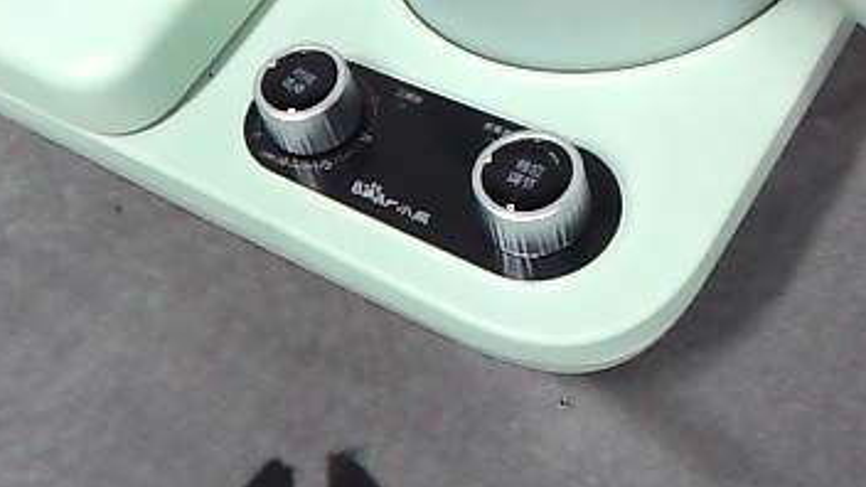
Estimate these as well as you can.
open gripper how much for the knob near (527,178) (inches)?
1.2in

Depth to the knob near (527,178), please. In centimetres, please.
32.4cm

